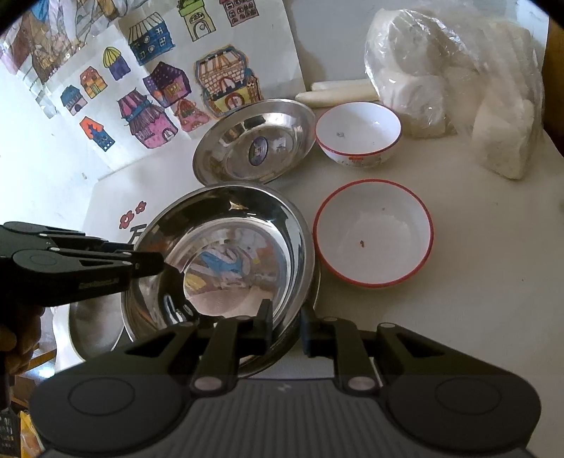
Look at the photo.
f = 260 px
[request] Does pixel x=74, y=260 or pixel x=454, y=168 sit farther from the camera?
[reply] pixel x=454, y=168
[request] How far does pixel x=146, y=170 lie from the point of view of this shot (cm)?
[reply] roughly 37.6 centimetres
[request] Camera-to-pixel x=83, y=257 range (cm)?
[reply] roughly 13.0 centimetres
